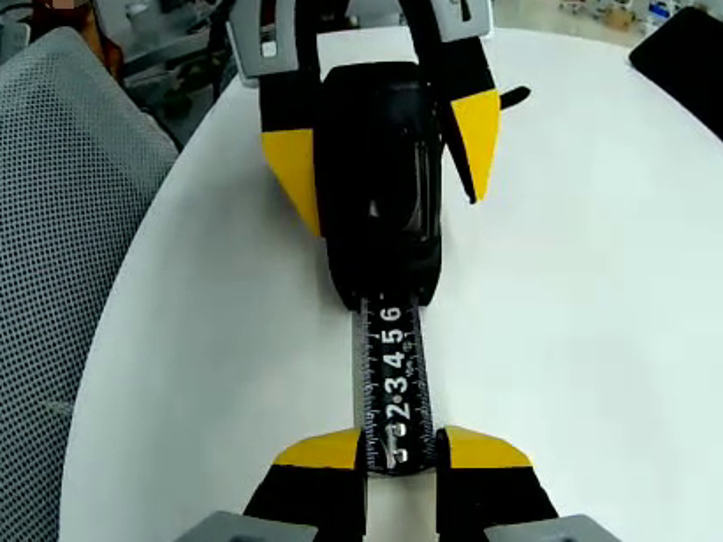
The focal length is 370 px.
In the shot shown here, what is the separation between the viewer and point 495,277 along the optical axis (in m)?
0.168

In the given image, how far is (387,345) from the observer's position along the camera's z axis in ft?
0.456

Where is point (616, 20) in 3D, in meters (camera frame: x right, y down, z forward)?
(2.499, -2.499, 2.437)

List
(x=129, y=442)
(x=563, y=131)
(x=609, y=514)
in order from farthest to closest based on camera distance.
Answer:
1. (x=563, y=131)
2. (x=129, y=442)
3. (x=609, y=514)

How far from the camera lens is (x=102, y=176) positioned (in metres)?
0.226

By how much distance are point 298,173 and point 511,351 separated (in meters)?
0.113

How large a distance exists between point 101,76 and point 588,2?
4.318 meters

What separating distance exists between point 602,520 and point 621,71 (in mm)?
434

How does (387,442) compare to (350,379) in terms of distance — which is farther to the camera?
(350,379)

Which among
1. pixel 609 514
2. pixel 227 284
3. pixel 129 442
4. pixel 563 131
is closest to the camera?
pixel 609 514

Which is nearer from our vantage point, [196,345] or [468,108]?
[468,108]

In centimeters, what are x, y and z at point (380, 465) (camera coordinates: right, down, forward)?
(0.5, 6.5, 11.2)

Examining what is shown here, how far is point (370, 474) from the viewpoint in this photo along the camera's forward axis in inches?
4.76

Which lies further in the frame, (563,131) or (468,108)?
(563,131)

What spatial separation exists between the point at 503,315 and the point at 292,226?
0.394ft

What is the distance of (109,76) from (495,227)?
319 mm

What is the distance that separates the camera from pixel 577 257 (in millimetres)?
167

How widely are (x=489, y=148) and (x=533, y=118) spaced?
14.4 cm

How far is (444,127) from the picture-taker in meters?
0.140

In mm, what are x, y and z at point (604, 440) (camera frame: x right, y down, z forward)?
(94, 70, 114)

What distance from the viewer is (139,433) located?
13.8 cm

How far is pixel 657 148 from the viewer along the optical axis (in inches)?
8.42

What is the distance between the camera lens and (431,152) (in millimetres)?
121
